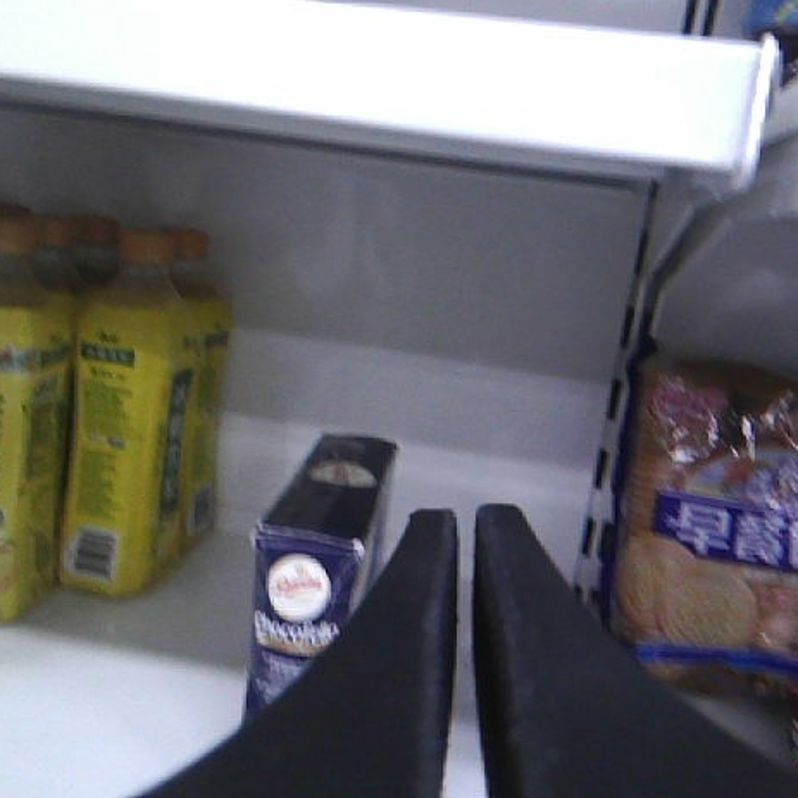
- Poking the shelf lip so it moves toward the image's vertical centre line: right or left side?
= right
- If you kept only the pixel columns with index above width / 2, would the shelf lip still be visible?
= yes
